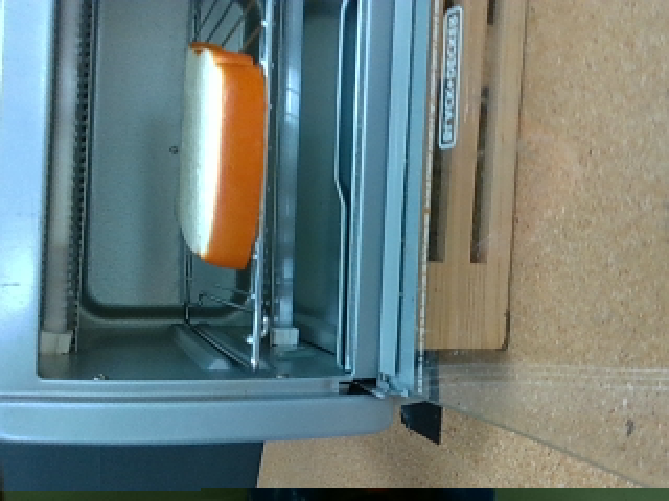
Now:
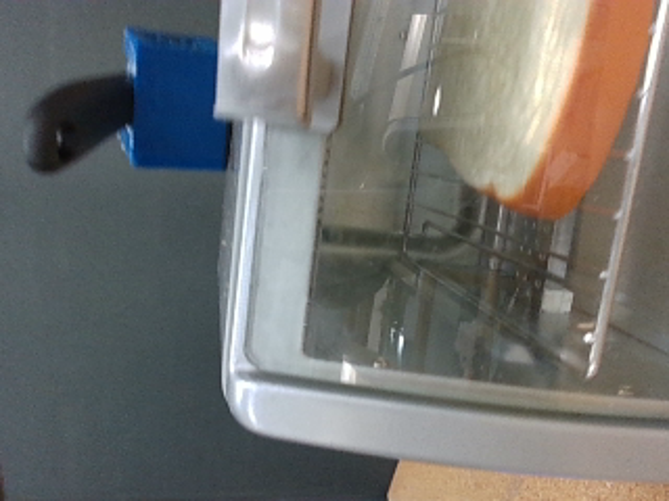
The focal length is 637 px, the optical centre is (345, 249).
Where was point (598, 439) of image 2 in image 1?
[260, 409]
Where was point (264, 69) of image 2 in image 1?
out of view
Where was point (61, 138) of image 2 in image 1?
out of view
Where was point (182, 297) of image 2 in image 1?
hidden
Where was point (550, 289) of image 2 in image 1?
[280, 328]
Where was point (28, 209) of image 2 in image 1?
out of view
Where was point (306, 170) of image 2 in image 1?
[28, 241]
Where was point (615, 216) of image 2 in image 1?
[260, 255]
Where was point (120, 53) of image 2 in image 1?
out of view
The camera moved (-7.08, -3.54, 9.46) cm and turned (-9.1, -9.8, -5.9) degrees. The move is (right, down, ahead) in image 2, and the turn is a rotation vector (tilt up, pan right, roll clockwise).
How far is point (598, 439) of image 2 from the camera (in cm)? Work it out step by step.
In image 1: (260, 409)
Lens distortion: small
Corrected for the turn = (260, 409) rotated by (9.1, 9.8, 5.9) degrees = (360, 300)
Disparity in x = 360 - 598 = -238 px
Pixels from centre = 360 - 345 = 15 px
Depth = (focal length * move right - pixels from centre * move ahead) / disparity = (637 * (-7.08) - 15 * 9.46) / (-238) = (-4509.96 - 141.9) / (-238) = -4651.86 / (-238) = 19.5 cm
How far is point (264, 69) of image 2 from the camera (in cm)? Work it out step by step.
In image 1: out of view, so can't triangulate
Depth by eye ≈ 13.9 cm
